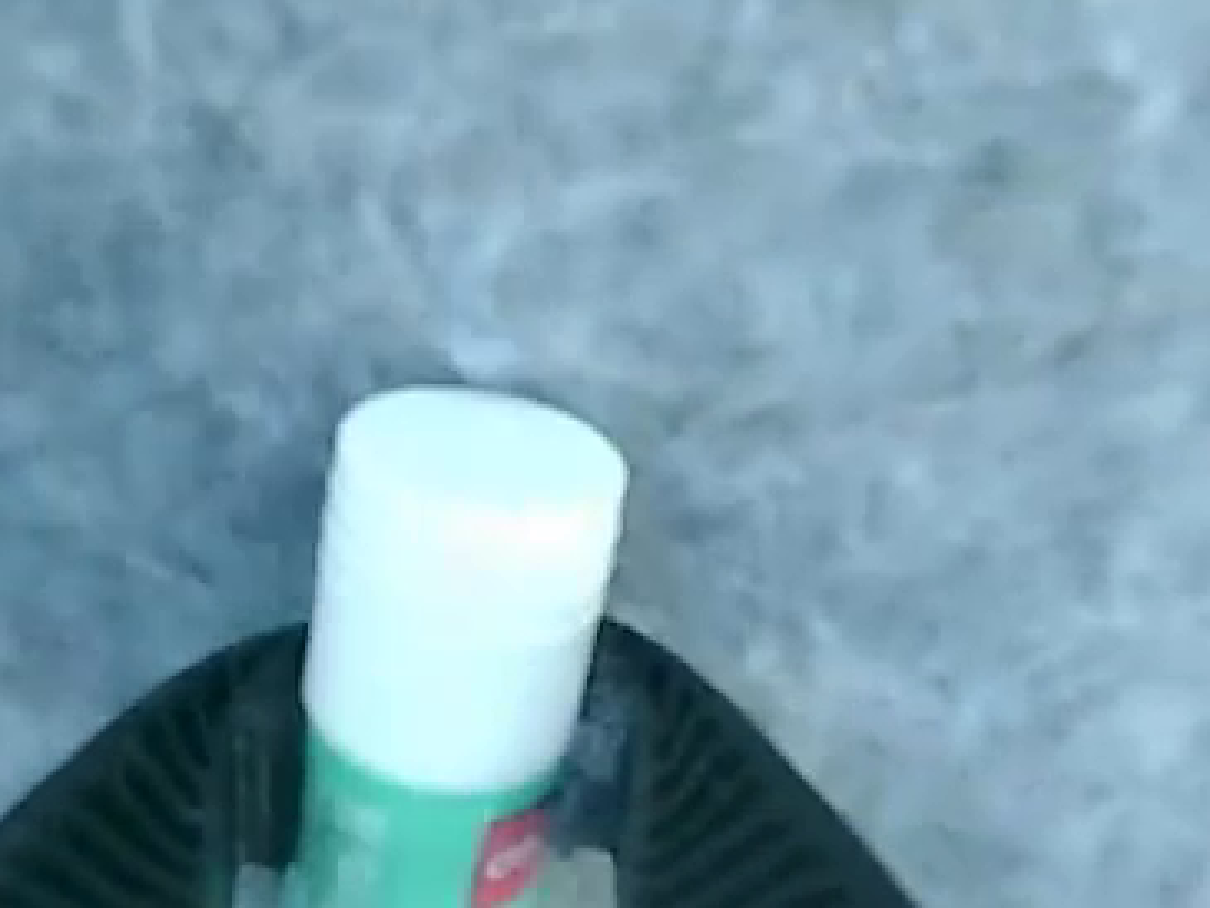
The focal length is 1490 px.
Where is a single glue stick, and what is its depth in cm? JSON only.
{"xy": [462, 535], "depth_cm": 9.5}
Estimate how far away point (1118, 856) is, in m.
0.136
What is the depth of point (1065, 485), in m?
0.116
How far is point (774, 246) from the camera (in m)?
0.104
